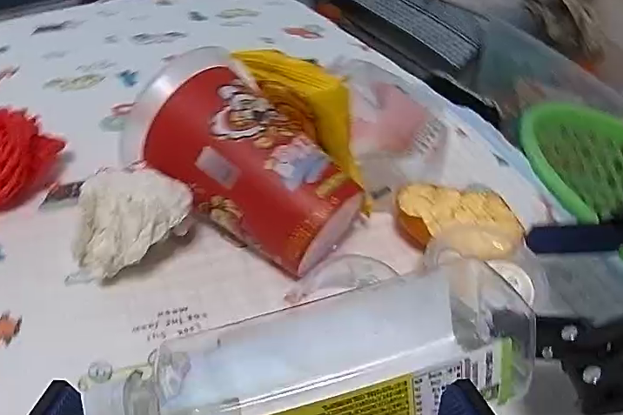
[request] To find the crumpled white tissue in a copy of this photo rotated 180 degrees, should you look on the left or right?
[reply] right
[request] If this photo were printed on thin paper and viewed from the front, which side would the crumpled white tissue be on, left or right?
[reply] left
